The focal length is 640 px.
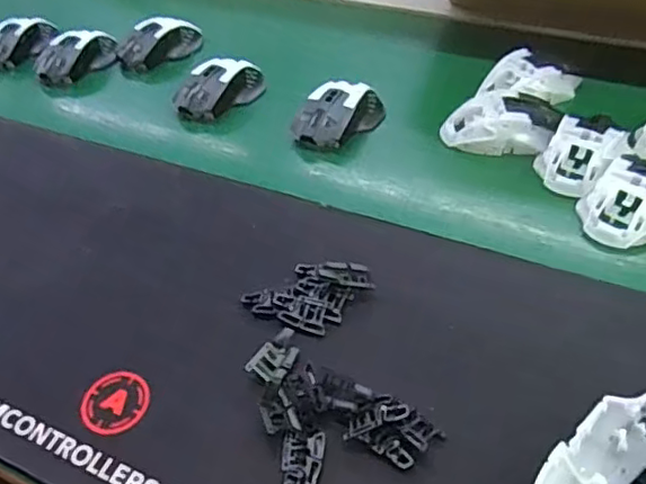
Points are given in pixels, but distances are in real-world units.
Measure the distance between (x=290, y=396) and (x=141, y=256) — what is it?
0.638 feet

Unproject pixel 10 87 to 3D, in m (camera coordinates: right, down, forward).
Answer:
(-0.409, -0.203, 0.817)

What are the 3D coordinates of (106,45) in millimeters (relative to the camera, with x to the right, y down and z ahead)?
(-279, -254, 812)

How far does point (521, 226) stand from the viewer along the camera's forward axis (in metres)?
0.553

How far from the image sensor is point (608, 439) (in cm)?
38.9

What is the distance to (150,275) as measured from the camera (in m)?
0.521

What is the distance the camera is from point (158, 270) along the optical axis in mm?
524

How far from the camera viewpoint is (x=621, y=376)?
42.9 cm

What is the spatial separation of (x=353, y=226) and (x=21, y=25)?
1.936ft

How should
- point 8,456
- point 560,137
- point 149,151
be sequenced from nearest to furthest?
1. point 8,456
2. point 560,137
3. point 149,151

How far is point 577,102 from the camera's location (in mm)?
686

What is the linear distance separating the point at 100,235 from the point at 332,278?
0.220m

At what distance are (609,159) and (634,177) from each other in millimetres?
30

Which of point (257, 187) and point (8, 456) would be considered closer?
point (8, 456)

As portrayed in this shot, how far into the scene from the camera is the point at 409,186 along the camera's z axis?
599 millimetres

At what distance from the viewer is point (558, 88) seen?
2.233ft

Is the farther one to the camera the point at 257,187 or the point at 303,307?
the point at 257,187

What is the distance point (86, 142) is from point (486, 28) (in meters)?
0.541

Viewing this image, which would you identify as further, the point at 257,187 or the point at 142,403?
the point at 257,187

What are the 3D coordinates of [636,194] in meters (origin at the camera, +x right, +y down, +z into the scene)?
(0.254, -0.039, 0.535)

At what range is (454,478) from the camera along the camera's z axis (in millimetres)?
399

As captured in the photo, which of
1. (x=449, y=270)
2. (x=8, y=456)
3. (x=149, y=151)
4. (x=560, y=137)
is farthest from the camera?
(x=149, y=151)

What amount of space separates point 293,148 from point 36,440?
1.194 feet
